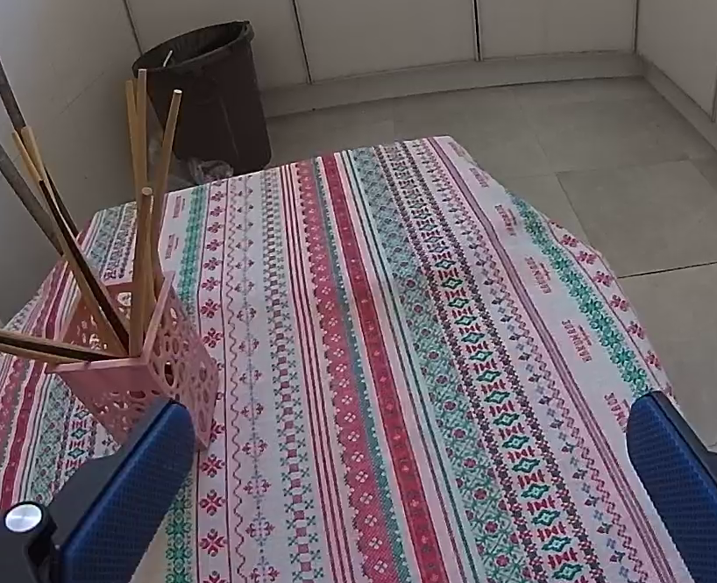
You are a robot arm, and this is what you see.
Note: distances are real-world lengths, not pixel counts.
Measured point to point, point [623, 351] and point [24, 201] are 696 millimeters apart.
Measured point to point, point [429, 58] and point [273, 14] are 376 millimeters apart.
Measured point to point, point [329, 566] and point [412, 565] are 47 millimeters apart.
Looking at point [429, 58] and point [468, 175], the one further back is point [429, 58].
Looking through the camera, point [24, 201] is about 608 millimeters away.
Relative to the camera, point [273, 14] sits at a depth of 1097 millimeters.
